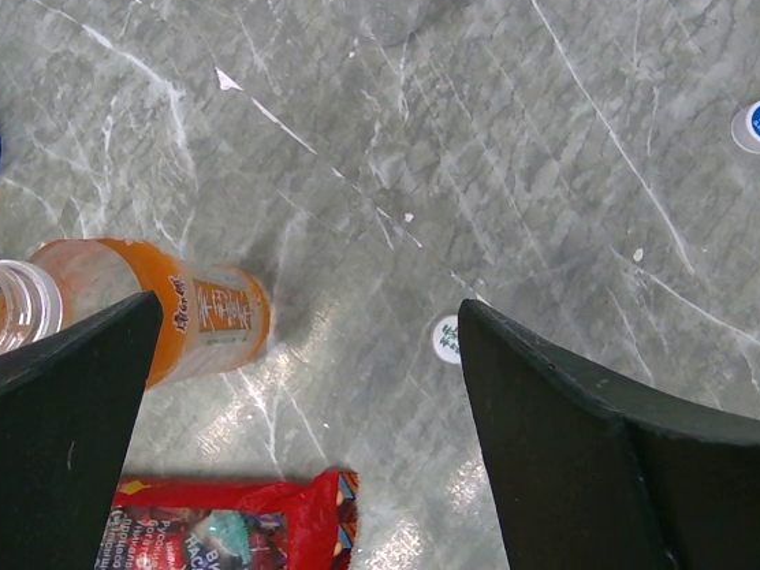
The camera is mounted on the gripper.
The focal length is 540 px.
Suppose the arm on whichever side of the frame is closer handles the blue-centred cap near (753, 126). Is that the right-side arm?
=> yes
Moving the white cap near (444, 338) only sideways to close the gap with the red snack packet near (234, 522), does it go right or left?
=> left
Cropping away the upper part of the picture bit by bit, which of the white cap near (444, 338) or the blue-centred cap near (753, 126) is the last to remain?
=> the white cap
Would a block dropped immediately to the image-right of the blue-centred cap near (753, 126) crowd the space between the blue-centred cap near (753, 126) and the white cap near (444, 338)?
=> no
Would rotating the camera to the right push the red snack packet near (234, 522) further from the centre of view?
=> yes
